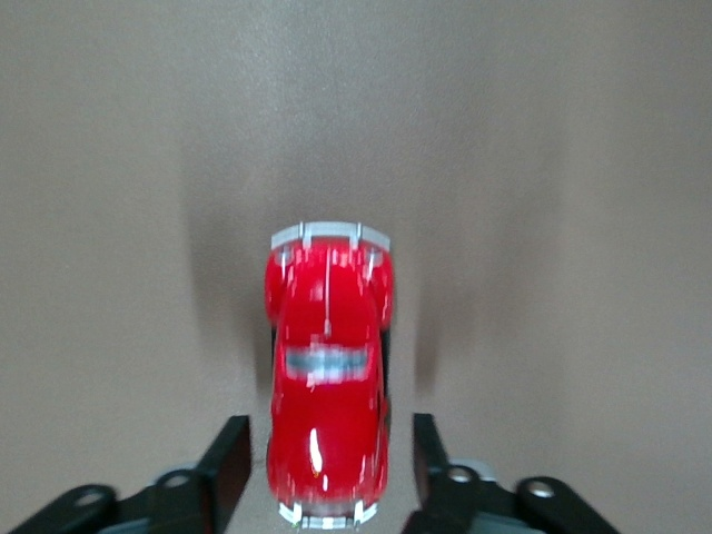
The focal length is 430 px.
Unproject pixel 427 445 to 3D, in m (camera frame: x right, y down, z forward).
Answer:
(0.021, 0.054, 0.133)

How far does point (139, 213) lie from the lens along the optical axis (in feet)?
0.53

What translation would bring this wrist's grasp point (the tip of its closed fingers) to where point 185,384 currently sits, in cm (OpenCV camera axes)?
(-5.9, -1.7, 0.7)

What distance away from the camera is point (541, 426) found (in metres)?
0.18

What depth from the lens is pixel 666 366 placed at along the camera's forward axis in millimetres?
176

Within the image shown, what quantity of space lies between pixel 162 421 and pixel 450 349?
11.9cm

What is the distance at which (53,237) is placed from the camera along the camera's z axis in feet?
0.53

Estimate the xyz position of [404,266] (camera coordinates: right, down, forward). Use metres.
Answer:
(0.017, -0.002, 0.168)

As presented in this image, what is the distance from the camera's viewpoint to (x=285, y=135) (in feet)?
0.53

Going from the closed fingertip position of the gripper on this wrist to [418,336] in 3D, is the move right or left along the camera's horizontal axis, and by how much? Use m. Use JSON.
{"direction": "right", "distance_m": 0.034}

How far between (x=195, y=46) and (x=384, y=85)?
7.0 cm

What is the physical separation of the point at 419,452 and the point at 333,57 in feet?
0.46

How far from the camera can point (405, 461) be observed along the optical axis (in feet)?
0.58

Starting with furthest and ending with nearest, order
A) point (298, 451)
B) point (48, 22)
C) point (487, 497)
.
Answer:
point (48, 22) > point (298, 451) > point (487, 497)

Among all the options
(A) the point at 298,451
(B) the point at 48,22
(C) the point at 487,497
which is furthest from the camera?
(B) the point at 48,22

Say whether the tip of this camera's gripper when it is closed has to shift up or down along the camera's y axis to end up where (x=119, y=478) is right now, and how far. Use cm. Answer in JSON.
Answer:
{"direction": "down", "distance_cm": 2.3}

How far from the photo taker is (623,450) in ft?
0.59

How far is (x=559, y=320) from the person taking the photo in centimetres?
17.2

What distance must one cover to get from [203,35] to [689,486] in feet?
0.88

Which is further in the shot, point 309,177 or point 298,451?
point 309,177

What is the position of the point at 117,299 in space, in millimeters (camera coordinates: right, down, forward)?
(-94, 11, 166)

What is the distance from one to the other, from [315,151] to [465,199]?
0.196ft

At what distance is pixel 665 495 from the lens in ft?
0.60

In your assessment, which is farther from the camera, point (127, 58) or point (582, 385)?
point (582, 385)

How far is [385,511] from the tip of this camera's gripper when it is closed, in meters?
0.05

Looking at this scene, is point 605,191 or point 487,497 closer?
point 487,497

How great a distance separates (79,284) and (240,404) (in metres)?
0.08
